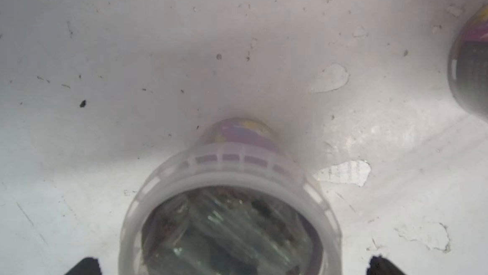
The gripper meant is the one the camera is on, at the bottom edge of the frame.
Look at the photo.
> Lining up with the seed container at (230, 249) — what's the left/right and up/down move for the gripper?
Left by 0.2 cm, up by 1.4 cm.
